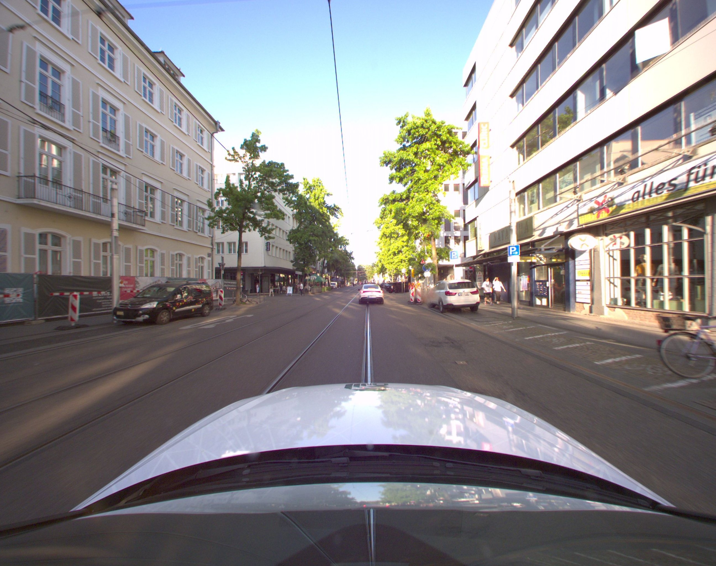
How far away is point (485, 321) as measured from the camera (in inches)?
414

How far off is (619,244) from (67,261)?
1002 inches

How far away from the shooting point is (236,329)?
9214 mm

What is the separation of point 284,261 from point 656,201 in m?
42.8

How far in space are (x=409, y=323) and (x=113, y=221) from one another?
1592 centimetres

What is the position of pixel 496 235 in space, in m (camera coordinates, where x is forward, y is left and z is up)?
(18.29, -9.10, 3.09)

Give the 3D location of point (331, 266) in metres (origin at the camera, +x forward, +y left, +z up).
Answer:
(69.63, 8.08, 3.98)

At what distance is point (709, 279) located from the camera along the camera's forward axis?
7373mm

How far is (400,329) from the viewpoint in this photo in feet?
28.7

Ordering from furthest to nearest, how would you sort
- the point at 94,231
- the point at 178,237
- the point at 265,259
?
the point at 265,259, the point at 178,237, the point at 94,231

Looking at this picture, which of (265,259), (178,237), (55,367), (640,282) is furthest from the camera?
(265,259)

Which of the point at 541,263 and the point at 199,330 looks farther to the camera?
the point at 541,263

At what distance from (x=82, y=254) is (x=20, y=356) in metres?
9.49

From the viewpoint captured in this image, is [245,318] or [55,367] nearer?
[55,367]

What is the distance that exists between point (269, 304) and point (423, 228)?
13.2 metres

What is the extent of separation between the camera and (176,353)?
238 inches

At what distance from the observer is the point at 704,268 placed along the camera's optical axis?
7460 millimetres

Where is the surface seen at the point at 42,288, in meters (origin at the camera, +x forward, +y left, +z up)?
(10.88, 13.03, -0.28)

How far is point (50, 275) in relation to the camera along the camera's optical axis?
1205cm

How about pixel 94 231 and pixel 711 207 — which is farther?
pixel 94 231

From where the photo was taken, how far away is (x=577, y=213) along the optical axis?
444 inches

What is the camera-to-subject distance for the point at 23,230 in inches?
429

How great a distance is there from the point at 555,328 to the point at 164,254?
22.4 m
